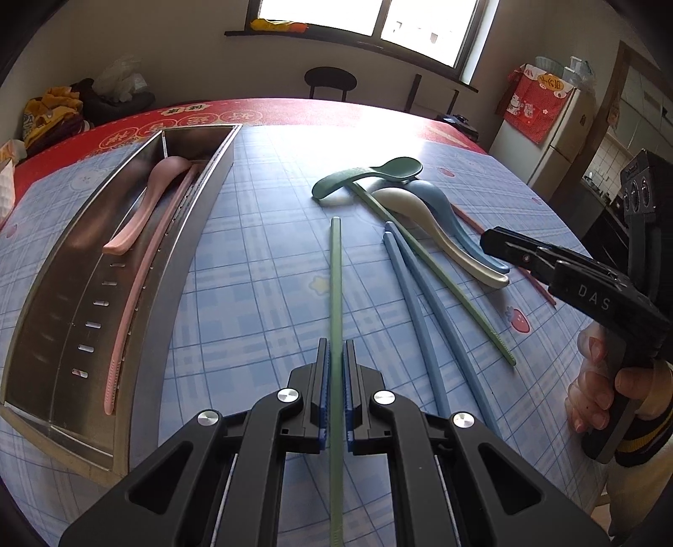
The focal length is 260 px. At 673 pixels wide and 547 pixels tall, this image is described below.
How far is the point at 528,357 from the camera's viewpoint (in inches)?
6.02

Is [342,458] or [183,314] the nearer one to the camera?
[342,458]

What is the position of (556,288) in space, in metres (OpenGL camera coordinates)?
(0.119, -0.004, -0.101)

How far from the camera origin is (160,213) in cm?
16.9

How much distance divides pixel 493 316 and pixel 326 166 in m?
0.218

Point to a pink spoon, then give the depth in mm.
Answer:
(147, 202), 164 mm

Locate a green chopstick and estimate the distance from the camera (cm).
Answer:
[335, 273], 16.5 cm

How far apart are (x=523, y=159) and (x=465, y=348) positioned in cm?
182.8

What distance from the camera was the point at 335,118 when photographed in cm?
39.8

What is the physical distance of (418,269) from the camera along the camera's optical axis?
179 mm

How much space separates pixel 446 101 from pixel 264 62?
1132mm

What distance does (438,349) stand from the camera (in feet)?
0.475

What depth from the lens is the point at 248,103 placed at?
0.399m

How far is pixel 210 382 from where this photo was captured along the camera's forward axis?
10.7 centimetres

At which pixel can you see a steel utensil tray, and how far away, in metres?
(202, 210), 0.151 metres

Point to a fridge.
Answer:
(555, 126)

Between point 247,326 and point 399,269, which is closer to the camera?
point 247,326

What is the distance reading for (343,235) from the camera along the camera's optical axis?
19.2 centimetres

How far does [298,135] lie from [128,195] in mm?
232

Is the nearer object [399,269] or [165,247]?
[165,247]

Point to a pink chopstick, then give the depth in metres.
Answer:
(134, 290), 0.121 metres

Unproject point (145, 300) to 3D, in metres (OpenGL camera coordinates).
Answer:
(-0.076, -0.008, -0.084)
